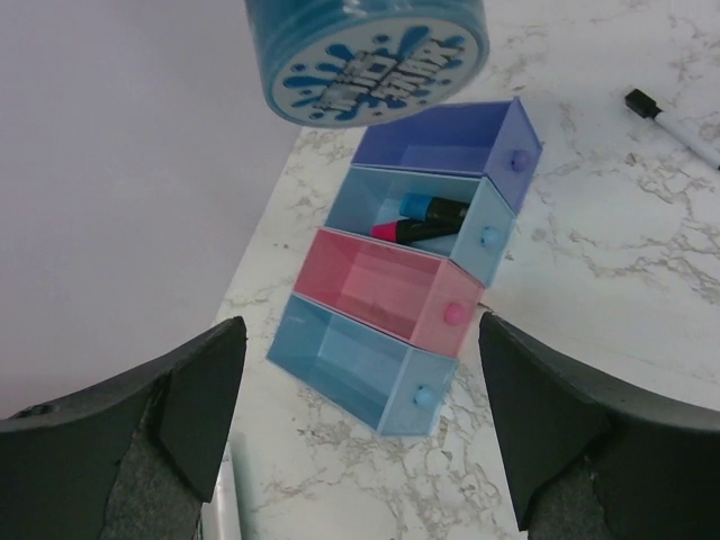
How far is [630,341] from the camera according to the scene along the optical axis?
0.324 m

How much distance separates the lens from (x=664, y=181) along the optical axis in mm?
348

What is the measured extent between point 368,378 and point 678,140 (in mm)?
343

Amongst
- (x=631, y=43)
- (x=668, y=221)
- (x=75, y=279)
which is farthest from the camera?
(x=75, y=279)

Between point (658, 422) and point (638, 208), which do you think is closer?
point (658, 422)

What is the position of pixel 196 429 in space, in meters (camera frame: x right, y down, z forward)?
(-0.041, 0.038, 0.106)

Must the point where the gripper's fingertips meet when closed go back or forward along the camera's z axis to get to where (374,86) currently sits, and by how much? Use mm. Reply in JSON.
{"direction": "back", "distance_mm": 24}

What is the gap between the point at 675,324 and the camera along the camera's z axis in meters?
0.311

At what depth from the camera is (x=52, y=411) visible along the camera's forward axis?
0.075 meters

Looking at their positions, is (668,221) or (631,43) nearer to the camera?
(668,221)

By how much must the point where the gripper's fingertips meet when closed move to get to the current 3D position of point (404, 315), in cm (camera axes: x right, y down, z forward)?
(4.0, 2.6, 30.0)

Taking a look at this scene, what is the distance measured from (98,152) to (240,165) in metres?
0.182

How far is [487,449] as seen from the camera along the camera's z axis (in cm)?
35.9

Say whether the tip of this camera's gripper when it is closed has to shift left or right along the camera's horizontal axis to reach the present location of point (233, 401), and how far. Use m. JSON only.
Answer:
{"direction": "left", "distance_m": 0.039}

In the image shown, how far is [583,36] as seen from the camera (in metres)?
0.439

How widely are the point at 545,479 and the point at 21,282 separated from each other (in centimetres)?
56.6

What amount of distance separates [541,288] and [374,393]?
0.188 meters

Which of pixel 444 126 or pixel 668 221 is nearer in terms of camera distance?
pixel 668 221

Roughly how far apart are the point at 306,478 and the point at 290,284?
0.771 feet

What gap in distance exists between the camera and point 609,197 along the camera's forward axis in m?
0.369

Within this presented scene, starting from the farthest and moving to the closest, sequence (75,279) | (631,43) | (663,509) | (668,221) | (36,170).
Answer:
(75,279), (36,170), (631,43), (668,221), (663,509)

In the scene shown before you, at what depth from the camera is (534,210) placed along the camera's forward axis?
40.6 cm

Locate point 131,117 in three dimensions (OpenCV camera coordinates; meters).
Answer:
(-0.278, -0.182, 0.517)

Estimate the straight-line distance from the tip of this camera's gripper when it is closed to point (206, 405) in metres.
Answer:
0.056

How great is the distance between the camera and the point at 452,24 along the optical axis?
0.105 metres

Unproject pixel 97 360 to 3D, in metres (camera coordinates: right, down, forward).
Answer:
(-0.340, 0.113, 0.553)

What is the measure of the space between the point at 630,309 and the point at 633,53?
0.243 m
